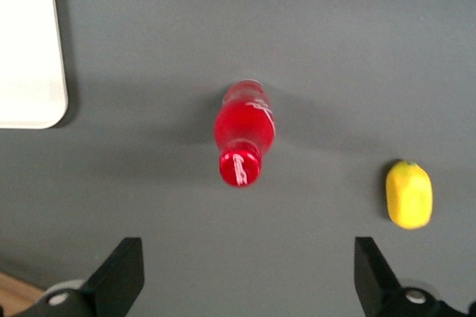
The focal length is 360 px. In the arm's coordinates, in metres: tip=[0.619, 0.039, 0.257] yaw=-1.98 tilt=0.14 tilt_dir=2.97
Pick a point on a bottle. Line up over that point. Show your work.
Bottle: at (241, 132)
Where the gripper would land: (247, 172)
Offset right in the image ≈ -0.004 m
Offset up in the image ≈ 0.018 m
Image right, in the arm's axes = (cos(yaw), sin(yaw)) = (cos(-1.98), sin(-1.98)) = (-0.398, -0.917)
Image up, in the arm's axes = (-sin(yaw), cos(yaw)) = (0.917, -0.398)
Move = offset right · image right + offset up · image up = -0.004 · (-0.398, -0.917) + 0.018 · (0.917, -0.398) = (0.018, -0.003) m
Target = tip + move = (0.619, 0.039) + (0.018, -0.003) = (0.637, 0.036) m
Distance to move = √(0.018² + (-0.003)²) = 0.018 m
Already lined up (within 0.02 m)? 0.018 < 0.02, so yes
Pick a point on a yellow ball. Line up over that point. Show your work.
Yellow ball: at (409, 193)
Where the gripper would land: (247, 172)
Offset right in the image ≈ 0.171 m
Offset up in the image ≈ -0.094 m
Image right, in the arm's axes = (cos(yaw), sin(yaw)) = (cos(-1.98), sin(-1.98)) = (-0.398, -0.917)
Image up, in the arm's axes = (-sin(yaw), cos(yaw)) = (0.917, -0.398)
Move = offset right · image right + offset up · image up = 0.171 · (-0.398, -0.917) + (-0.094) · (0.917, -0.398) = (-0.154, -0.119) m
Target = tip + move = (0.619, 0.039) + (-0.154, -0.119) = (0.465, -0.080) m
Distance to move = √((-0.154)² + (-0.119)²) = 0.195 m
Already lined up (within 0.02 m)? 0.195 ≥ 0.02, so no
